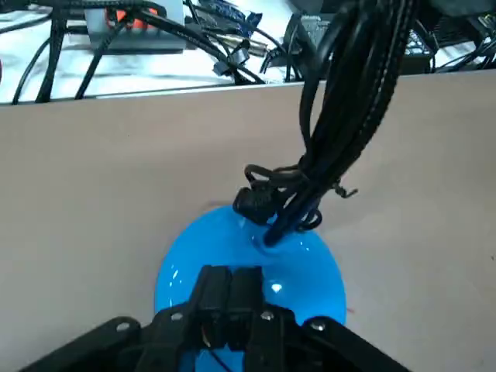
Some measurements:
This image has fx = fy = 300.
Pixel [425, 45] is 2.6 cm above the table.
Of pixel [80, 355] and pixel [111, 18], pixel [80, 355] is higher.
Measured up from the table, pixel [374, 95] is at 15.8 cm.
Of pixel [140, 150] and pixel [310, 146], pixel [310, 146] is higher.
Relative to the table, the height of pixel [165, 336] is 12.5 cm.
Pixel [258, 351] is 13.6 cm above the table.
